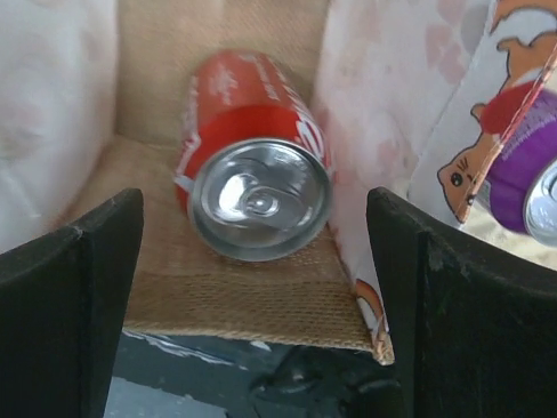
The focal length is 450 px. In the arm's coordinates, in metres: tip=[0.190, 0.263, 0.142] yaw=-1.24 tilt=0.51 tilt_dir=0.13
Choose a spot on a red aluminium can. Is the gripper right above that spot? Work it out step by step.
Red aluminium can: at (253, 170)
Going straight down, the gripper lands at: (251, 180)
Error right in the image: about 0.000 m
Error up in the image: about 0.004 m
Image right, in the arm's axes = (cos(yaw), sin(yaw)) = (cos(-1.24), sin(-1.24)) = (0.325, -0.946)
Image up, in the arm's axes = (-sin(yaw), cos(yaw)) = (0.946, 0.325)
Move = error right * image right + error up * image up = 0.000 * (0.325, -0.946) + 0.004 * (0.946, 0.325) = (0.004, 0.001) m
Target = tip + move = (0.190, 0.263) + (0.004, 0.001) = (0.194, 0.264) m
Distance to move = sqrt(0.004^2 + 0.001^2) = 0.004 m
Lined up (within 0.02 m)? 0.004 < 0.02, so yes
